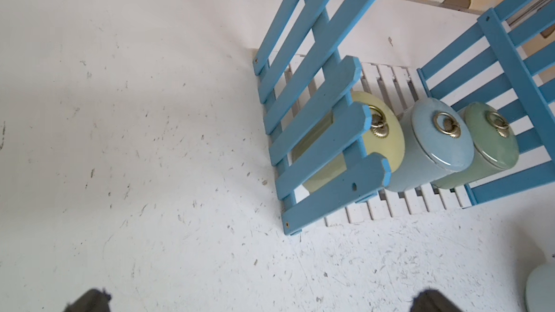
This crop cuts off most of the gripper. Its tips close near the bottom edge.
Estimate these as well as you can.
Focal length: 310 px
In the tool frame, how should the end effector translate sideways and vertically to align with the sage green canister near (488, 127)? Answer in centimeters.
right 25.2 / down 7.1

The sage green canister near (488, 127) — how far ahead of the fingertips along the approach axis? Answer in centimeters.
25.1

